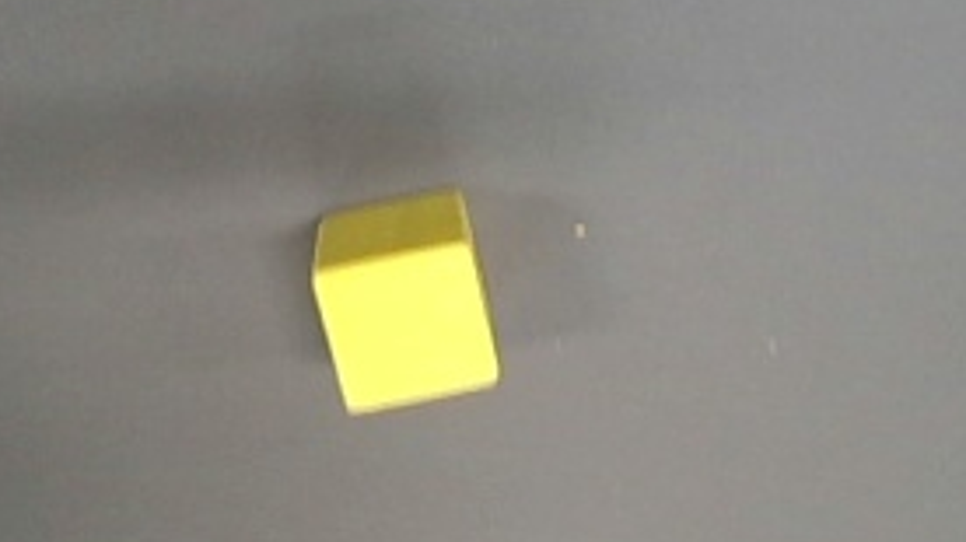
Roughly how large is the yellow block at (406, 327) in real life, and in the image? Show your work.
Physical size ≈ 6.5 cm
Endpoints: (382, 205), (421, 400)
Apparent size = sqrt((421 - 382)^2 + (400 - 205)^2) = 199 px
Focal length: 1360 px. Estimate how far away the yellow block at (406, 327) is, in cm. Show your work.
Distance from the camera = focal length * physical size / apparent size = 1360 * 6.5 / 199 = 44.4 cm
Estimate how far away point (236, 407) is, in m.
0.478
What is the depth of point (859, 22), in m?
0.440
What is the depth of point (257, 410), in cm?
47.9
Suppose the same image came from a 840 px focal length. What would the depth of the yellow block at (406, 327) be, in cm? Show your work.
Distance from the camera = focal length * physical size / apparent size = 840 * 6.5 / 199 = 27.4 cm
